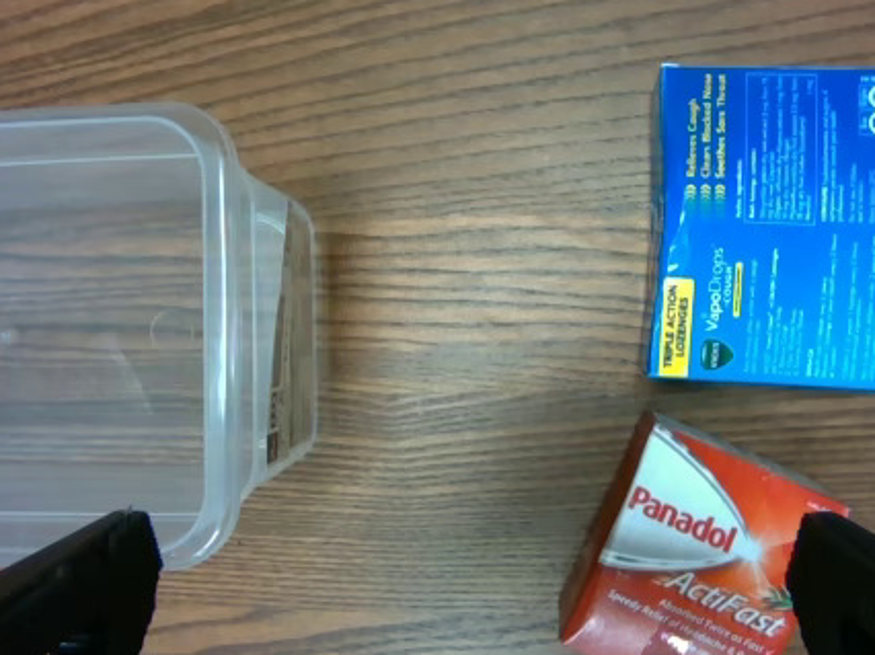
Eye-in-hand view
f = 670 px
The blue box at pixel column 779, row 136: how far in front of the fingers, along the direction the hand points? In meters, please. That'd be 0.16 meters.
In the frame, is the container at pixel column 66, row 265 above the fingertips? Yes.
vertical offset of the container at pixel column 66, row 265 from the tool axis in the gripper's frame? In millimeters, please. Move 38 millimeters down.
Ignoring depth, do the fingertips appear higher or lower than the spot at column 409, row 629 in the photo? The fingertips are higher in the photo.
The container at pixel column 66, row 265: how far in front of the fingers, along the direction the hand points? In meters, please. That'd be 0.21 meters.
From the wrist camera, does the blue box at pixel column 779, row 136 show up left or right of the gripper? The answer is right.
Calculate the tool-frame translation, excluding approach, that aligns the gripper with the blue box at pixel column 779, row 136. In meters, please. It's 0.11 meters right and 0.03 meters up in the gripper's frame.
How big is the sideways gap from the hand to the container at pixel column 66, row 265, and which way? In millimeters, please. For the container at pixel column 66, row 265: 183 millimeters left.
